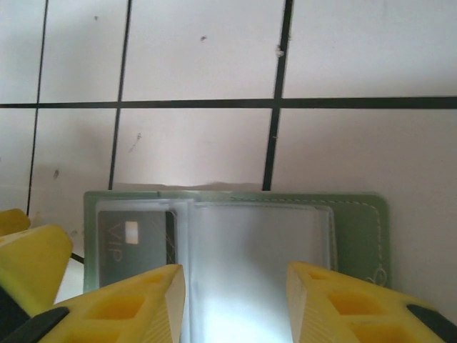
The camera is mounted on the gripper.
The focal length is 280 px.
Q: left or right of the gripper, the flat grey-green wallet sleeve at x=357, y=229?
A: right
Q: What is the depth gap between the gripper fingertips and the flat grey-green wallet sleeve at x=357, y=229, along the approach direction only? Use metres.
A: 0.010
